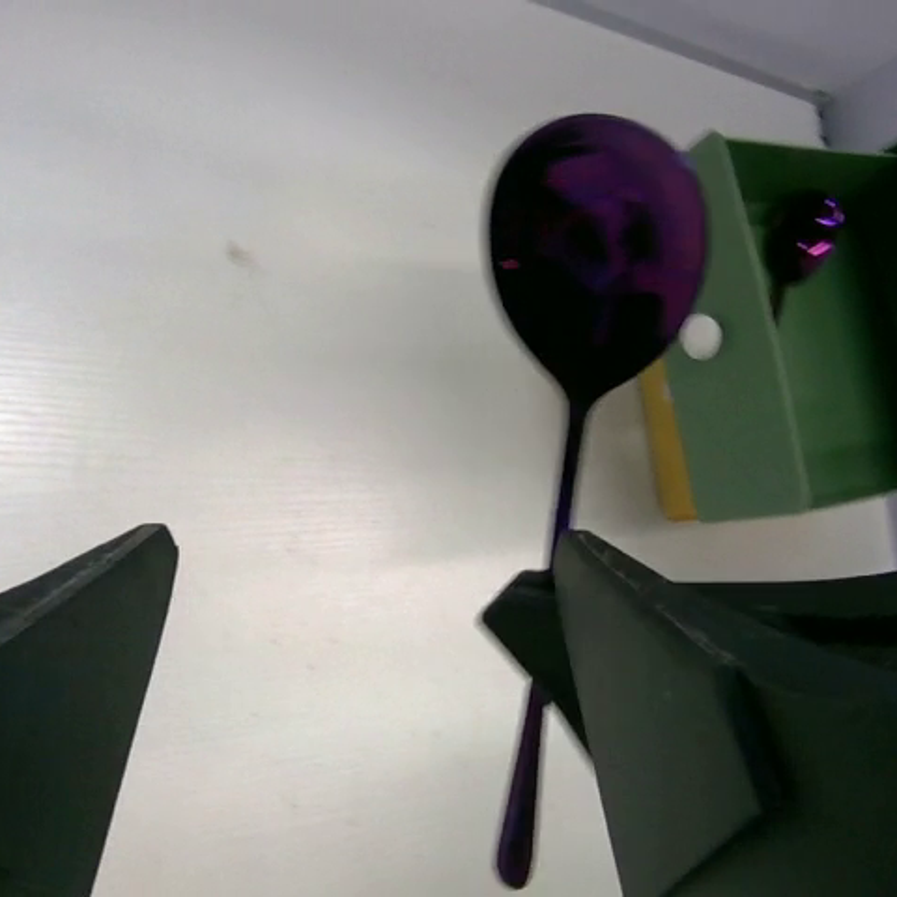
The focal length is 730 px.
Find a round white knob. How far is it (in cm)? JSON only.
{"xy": [707, 331], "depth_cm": 35.3}
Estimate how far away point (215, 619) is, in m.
0.40
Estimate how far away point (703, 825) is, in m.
0.08
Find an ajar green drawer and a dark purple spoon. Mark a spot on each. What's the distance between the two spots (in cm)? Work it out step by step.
Ajar green drawer: at (860, 397), depth ≈ 42.4 cm
Dark purple spoon: at (802, 238), depth ≈ 41.1 cm
Offset across the image ≈ 9.8 cm
Depth offset = 42.4 - 41.1 = 1.3 cm
Total distance = √(offset across the image² + depth offset²) = √(9.8² + 1.3²) = 9.9 cm
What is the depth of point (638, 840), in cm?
10.3
